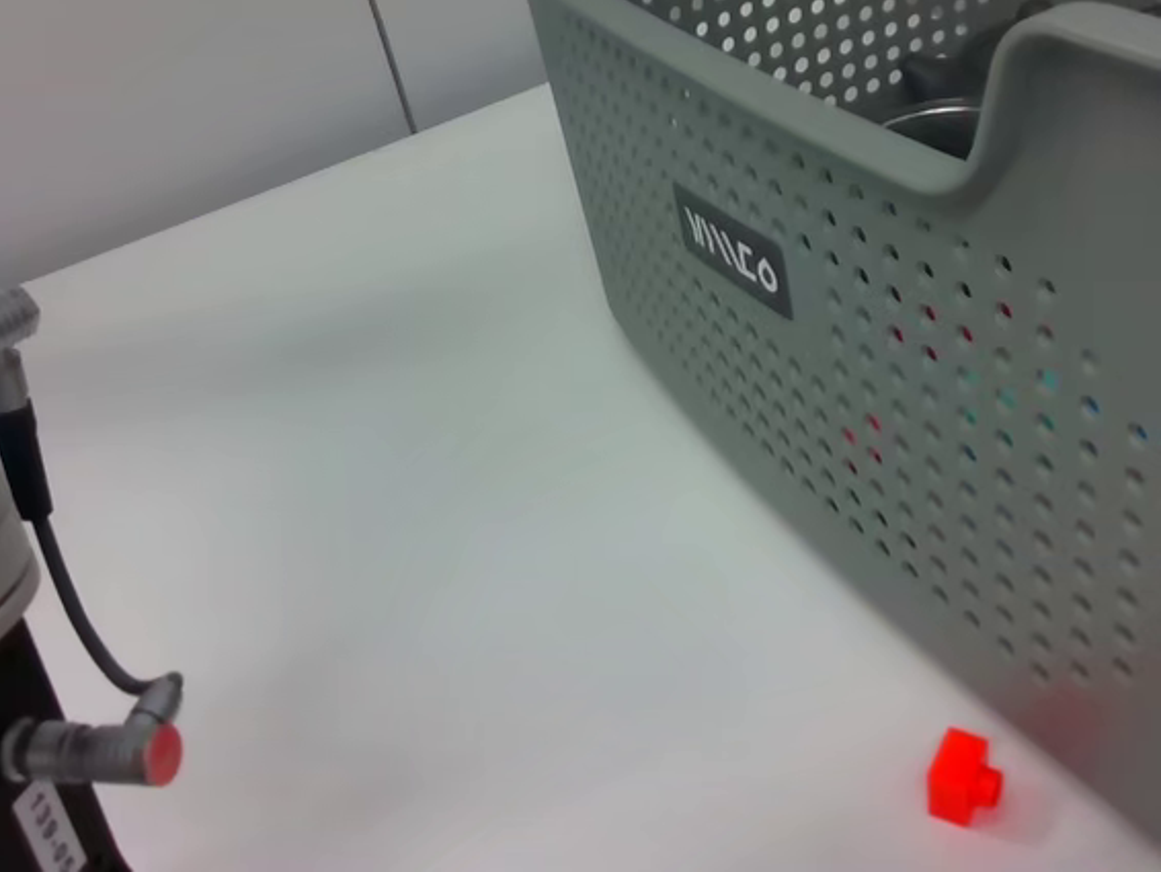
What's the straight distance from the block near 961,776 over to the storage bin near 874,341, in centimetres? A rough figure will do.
10 centimetres
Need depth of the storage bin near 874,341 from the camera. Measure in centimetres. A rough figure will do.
Depth: 27 centimetres.
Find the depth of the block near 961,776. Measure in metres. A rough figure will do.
Roughly 0.29 metres from the viewpoint.
